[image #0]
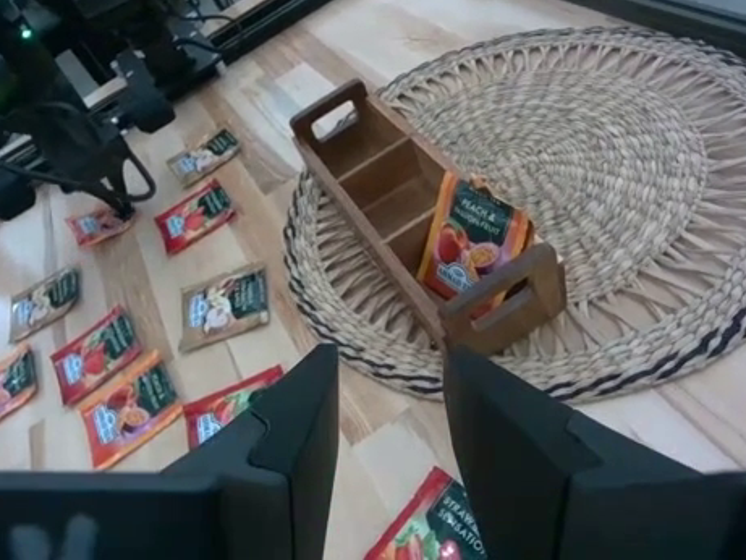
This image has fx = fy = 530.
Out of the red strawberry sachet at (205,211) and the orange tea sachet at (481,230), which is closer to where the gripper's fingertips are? the orange tea sachet
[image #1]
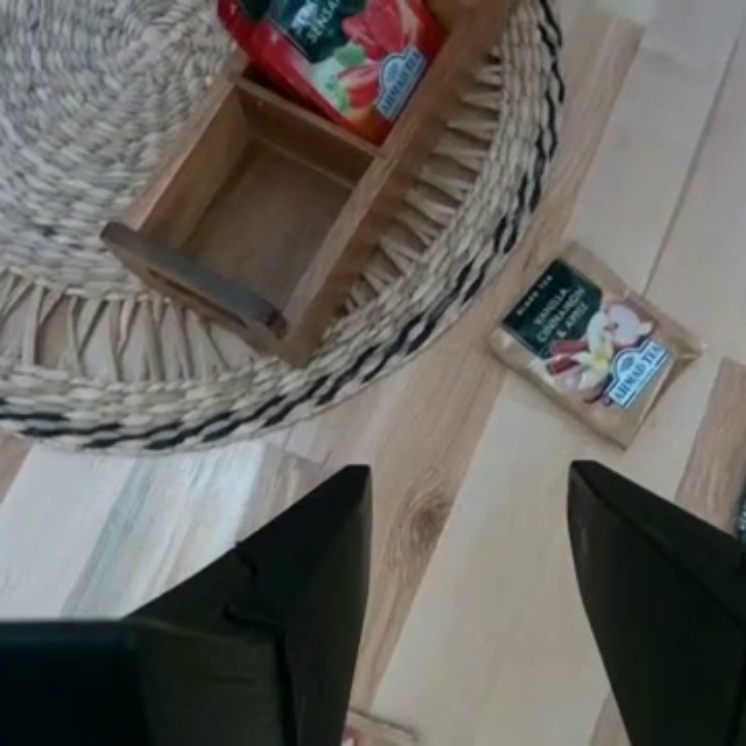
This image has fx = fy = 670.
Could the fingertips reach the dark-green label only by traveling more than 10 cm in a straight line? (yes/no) yes
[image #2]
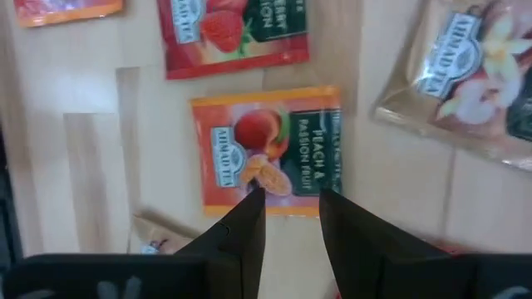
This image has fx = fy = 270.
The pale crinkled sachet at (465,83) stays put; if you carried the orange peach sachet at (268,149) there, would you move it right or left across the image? right
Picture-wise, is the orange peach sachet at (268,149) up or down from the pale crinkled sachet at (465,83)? down
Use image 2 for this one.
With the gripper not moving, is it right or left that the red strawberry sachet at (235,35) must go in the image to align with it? right
